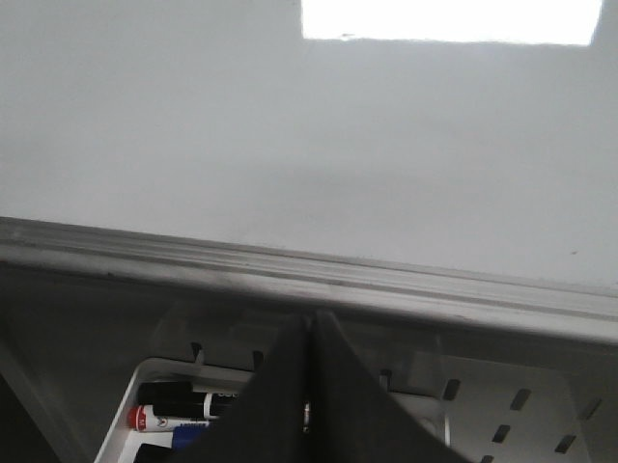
Q1. 10 centimeters: is the white perforated tray at pixel [134, 386] farther than that from the camera? (yes/no)
A1. Yes.

Q2. Camera distance of the rail at pixel [386, 275] (cm)? No need to be exact.
A2. 20

Q3. How far does the point at [33, 53] lie from the point of view of this shot (cm)? No need to be exact.
A3. 22

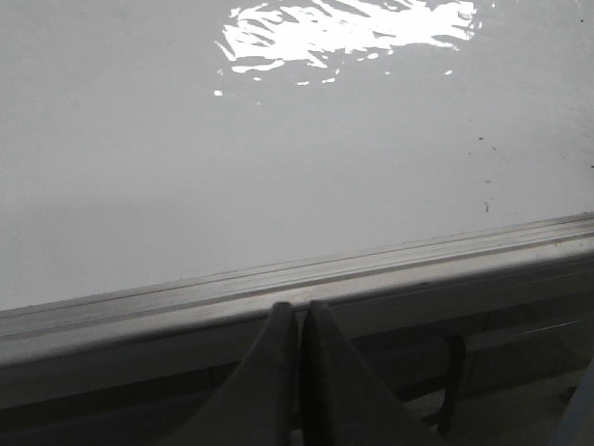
Q4. 30 centimeters: is the rail at pixel [280, 282] farther than that from the camera? (yes/no)
A4. No.

Q5. Camera distance of the point at [177, 26] (cm)? No need to be exact.
A5. 19

Q6. How far does the point at [335, 343] lie from the point of view of this shot (cm)? No need to be exact.
A6. 9

